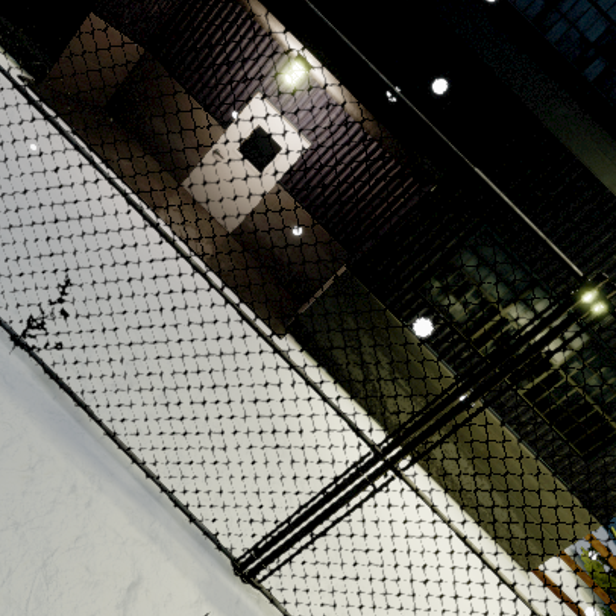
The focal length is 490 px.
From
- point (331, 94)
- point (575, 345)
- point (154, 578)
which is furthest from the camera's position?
point (331, 94)

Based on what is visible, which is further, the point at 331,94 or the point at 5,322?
the point at 331,94

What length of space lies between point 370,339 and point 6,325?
5857 millimetres

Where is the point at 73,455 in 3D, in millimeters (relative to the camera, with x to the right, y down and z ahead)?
(-1592, 999, 3174)

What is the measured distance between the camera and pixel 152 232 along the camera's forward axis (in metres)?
7.15

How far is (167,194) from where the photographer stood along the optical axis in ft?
29.6

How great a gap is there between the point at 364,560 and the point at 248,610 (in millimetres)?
1978

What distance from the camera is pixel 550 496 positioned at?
27.7 feet

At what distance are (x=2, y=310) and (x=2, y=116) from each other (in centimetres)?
397

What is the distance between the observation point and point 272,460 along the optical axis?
504 cm

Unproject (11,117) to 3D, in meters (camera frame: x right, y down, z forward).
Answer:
(-4.05, -2.59, 6.33)

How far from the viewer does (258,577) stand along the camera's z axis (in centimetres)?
368

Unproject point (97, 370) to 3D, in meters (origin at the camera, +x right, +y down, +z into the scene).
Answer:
(-1.78, 0.53, 3.96)

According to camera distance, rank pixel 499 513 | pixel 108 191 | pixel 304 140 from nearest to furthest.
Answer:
1. pixel 108 191
2. pixel 499 513
3. pixel 304 140

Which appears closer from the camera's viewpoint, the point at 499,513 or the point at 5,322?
the point at 5,322

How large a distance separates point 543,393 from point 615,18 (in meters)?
5.58

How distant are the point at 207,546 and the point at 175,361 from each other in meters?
2.02

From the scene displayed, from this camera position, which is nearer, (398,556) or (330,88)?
(398,556)

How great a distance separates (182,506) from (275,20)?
6886mm

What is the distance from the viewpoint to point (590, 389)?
8.14 m

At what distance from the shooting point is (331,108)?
954 centimetres

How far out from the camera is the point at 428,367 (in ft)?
27.1

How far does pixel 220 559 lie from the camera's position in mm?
3514
